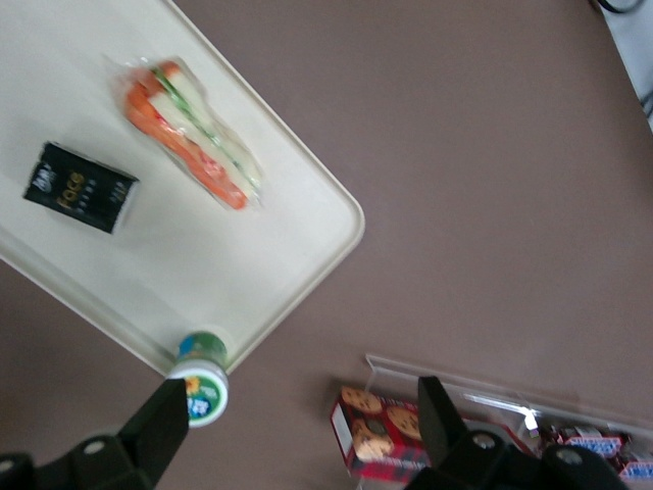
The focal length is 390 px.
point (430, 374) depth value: 50 cm
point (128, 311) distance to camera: 39 cm
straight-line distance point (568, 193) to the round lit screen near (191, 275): round lit screen not found
